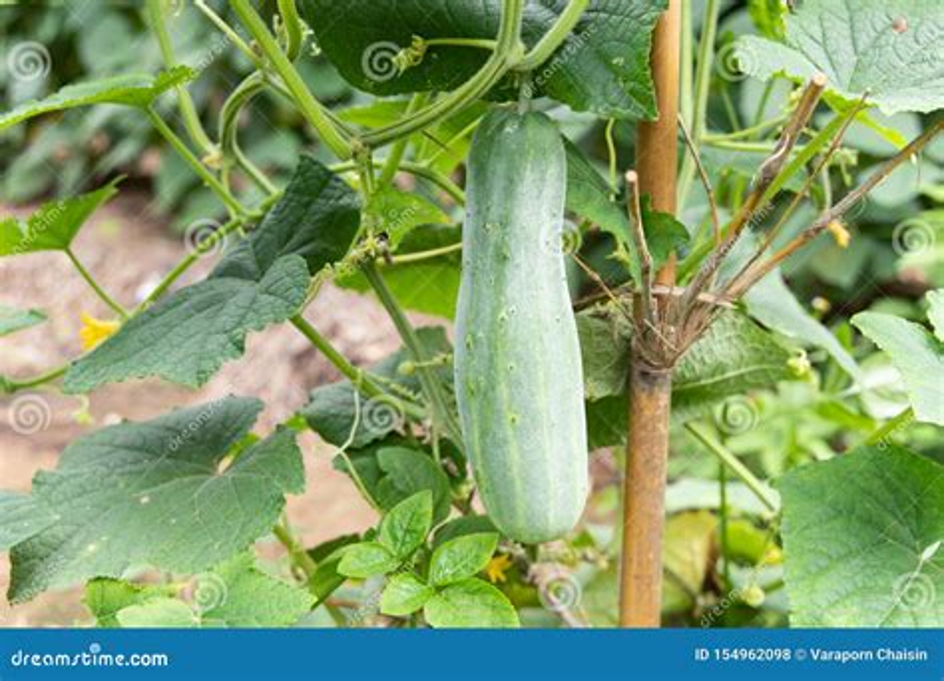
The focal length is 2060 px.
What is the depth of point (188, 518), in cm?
98.1
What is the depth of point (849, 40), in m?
0.935
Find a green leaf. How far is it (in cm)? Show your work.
Position in the image: (156, 496)
Opposite edges: (10, 554), (295, 447)
Size in the image = sqrt((295 - 10)^2 + (554 - 447)^2) = 304 px
Actual size ≈ 14.7 cm
Distance = focal length * actual size / size in the image = 2060 * 14.7 / 304 = 99.6 cm
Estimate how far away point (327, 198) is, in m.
1.028
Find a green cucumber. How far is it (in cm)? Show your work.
Position in the image: (520, 333)
Opposite edges: (504, 110), (532, 540)
Size in the image = sqrt((532 - 504)^2 + (540 - 110)^2) = 431 px
Actual size ≈ 19.0 cm
Distance = focal length * actual size / size in the image = 2060 * 19.0 / 431 = 90.8 cm
